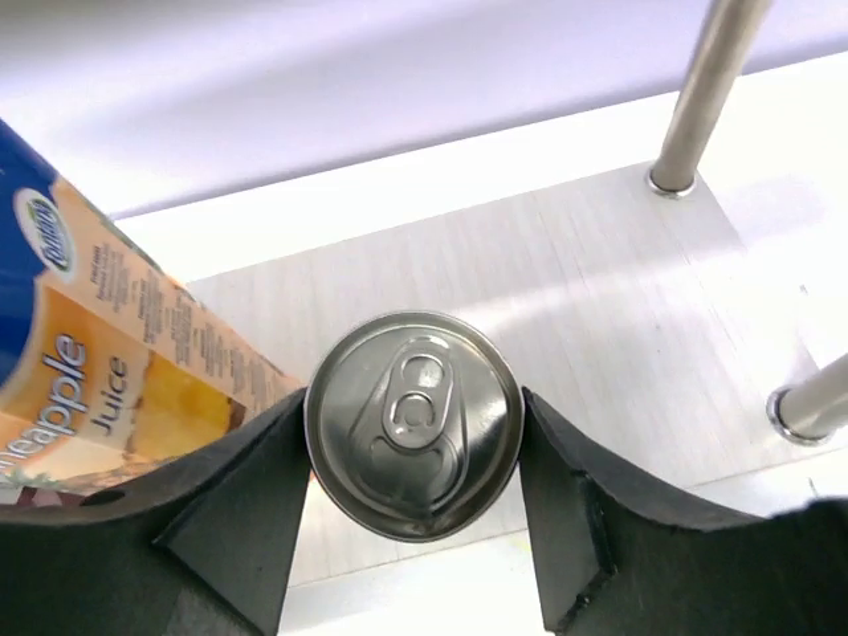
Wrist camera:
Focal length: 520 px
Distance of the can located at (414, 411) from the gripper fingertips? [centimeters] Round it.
About 2 centimeters.
